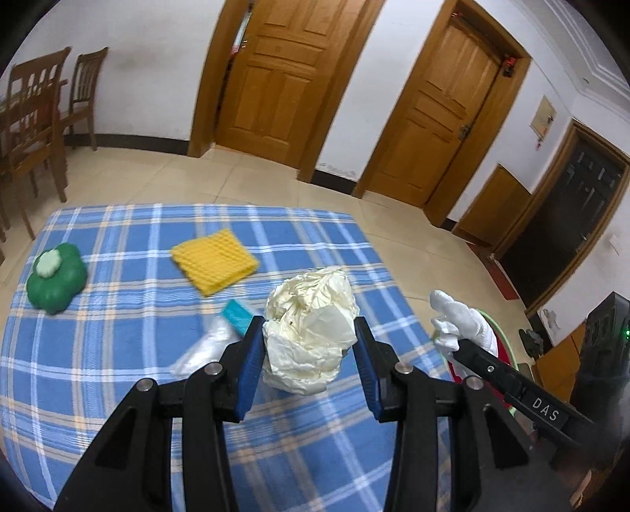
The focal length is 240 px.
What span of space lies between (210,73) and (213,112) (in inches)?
14.40

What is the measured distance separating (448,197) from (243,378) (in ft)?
7.709

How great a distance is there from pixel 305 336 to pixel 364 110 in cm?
170.3

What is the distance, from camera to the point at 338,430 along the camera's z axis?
183mm

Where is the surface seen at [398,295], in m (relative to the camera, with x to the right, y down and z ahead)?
(0.128, 0.052, 0.343)

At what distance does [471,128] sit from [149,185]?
2599 mm

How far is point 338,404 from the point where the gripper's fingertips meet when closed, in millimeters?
128

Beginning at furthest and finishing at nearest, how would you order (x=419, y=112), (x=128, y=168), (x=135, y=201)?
(x=419, y=112), (x=128, y=168), (x=135, y=201)

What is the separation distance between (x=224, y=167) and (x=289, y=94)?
2.436 feet

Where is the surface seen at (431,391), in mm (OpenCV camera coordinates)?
(36, 40, 60)

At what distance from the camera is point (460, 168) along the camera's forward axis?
179.4cm

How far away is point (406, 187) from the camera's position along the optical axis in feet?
6.845

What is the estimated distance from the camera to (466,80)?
1.292 meters

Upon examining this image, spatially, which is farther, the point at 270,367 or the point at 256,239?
the point at 256,239

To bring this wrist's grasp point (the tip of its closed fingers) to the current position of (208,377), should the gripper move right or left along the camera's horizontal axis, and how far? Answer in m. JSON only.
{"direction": "left", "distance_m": 0.034}

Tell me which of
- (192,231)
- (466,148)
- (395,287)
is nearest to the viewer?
(192,231)

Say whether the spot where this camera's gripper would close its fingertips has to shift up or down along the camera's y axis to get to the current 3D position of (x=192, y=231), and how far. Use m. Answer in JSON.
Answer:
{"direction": "up", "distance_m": 0.074}

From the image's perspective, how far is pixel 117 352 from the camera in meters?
0.158

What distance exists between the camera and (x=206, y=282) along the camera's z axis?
23.4 centimetres

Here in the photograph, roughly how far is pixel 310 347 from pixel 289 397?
0.437ft

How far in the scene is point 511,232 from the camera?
1.987 m

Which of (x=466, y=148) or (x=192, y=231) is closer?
(x=192, y=231)

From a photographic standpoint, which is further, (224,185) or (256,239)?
(224,185)

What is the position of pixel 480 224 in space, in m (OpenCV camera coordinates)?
(1.747, -0.378, 2.060)

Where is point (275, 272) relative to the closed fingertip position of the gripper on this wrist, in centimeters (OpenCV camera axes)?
(-4.5, -2.0, 16.8)

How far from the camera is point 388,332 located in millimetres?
286

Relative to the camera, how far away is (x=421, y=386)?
63mm
